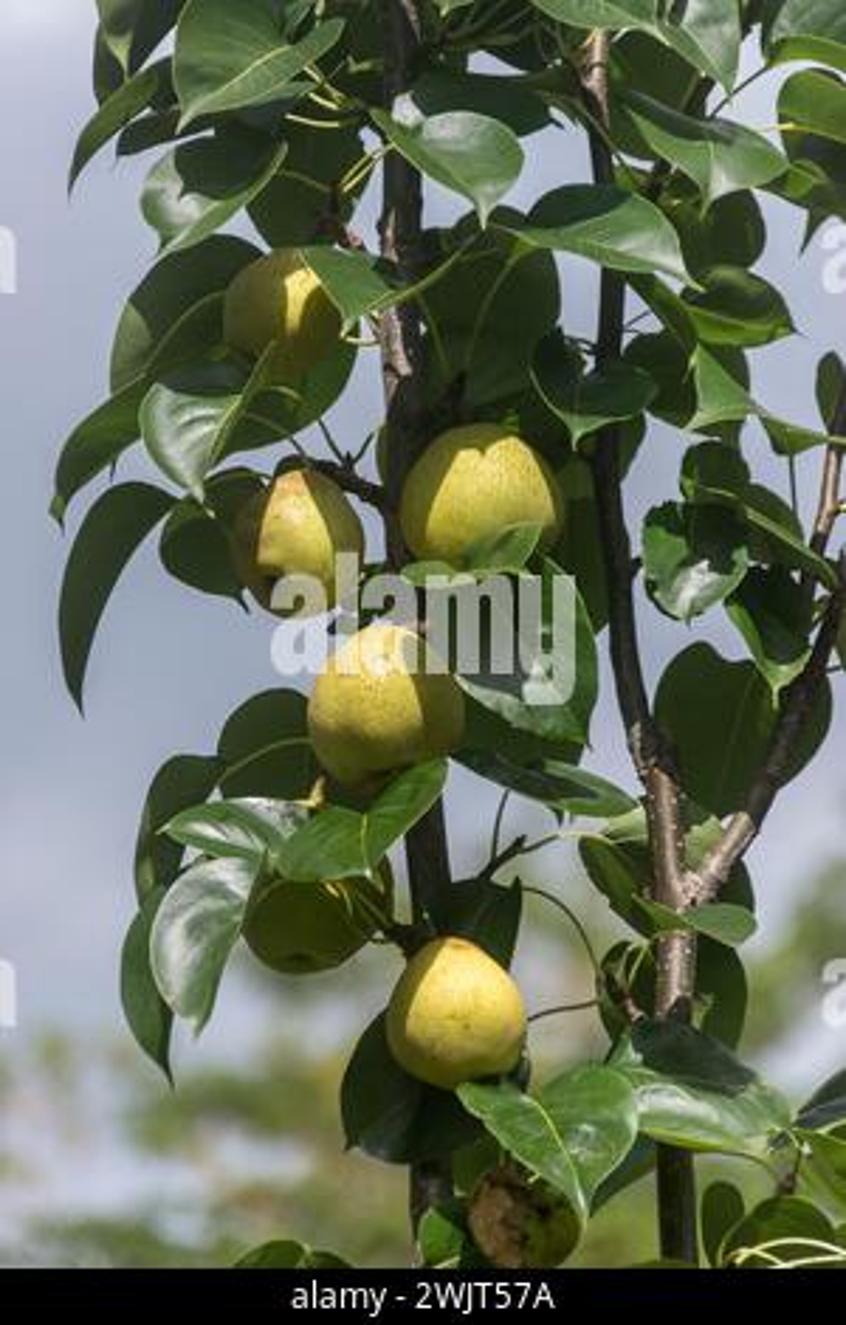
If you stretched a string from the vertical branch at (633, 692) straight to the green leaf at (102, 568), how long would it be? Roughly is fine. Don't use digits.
Twenty-six centimetres
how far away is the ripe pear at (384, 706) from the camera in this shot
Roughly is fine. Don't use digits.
One hundred sixty-three centimetres
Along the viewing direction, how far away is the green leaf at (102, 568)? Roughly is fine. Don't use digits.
One hundred eighty-three centimetres
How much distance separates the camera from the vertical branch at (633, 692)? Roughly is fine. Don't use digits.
One hundred seventy-seven centimetres
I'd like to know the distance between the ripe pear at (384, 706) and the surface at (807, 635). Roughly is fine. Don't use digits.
Twenty-four centimetres
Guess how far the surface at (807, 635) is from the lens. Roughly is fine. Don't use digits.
One hundred seventy-seven centimetres
